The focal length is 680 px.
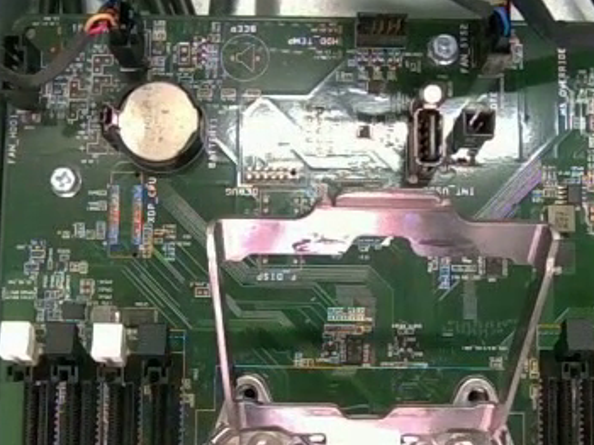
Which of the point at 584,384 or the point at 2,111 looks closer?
the point at 584,384

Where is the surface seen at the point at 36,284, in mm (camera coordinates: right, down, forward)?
(-65, 16, 169)

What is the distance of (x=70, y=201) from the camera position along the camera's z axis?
173mm

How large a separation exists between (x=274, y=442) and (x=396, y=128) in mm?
84

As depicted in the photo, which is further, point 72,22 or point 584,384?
point 72,22

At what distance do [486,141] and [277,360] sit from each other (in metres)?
0.075

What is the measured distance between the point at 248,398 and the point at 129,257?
0.046m

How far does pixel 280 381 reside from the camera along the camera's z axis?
0.533ft

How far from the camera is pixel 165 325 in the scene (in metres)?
0.148

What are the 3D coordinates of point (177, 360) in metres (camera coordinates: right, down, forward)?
(-0.029, 0.034, 0.163)

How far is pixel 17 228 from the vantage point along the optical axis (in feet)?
0.563

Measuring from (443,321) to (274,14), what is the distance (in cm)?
9.8

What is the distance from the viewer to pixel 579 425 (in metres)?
0.155

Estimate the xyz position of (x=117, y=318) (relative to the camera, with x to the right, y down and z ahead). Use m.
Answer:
(-0.044, 0.024, 0.166)

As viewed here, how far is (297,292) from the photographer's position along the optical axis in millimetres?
167

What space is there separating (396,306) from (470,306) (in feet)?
0.061

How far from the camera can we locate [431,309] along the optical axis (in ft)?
0.541

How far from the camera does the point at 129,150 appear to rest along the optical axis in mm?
169

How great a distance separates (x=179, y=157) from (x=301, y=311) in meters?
0.048

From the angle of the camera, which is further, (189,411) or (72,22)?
(72,22)

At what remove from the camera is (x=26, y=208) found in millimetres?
172
